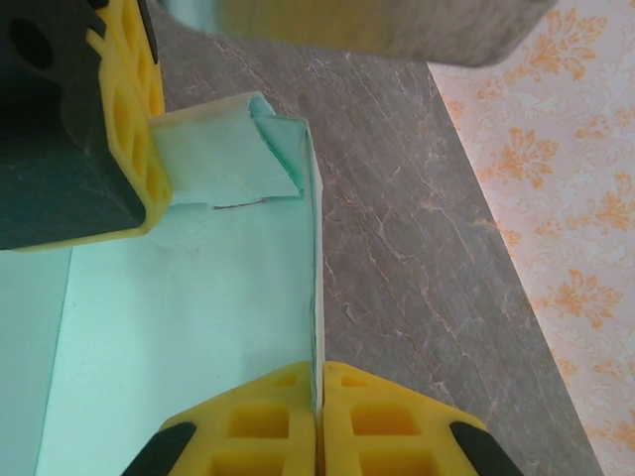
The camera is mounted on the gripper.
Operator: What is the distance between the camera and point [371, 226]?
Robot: approx. 27.8 cm
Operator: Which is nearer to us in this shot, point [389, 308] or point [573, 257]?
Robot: point [389, 308]
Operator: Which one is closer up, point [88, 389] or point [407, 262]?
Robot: point [88, 389]
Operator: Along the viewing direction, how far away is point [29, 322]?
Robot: approx. 13.5 cm
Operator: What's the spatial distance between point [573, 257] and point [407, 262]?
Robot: approx. 18.0 cm
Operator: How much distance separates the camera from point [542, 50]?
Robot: approx. 31.9 cm
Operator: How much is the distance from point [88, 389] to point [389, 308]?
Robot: approx. 18.4 cm
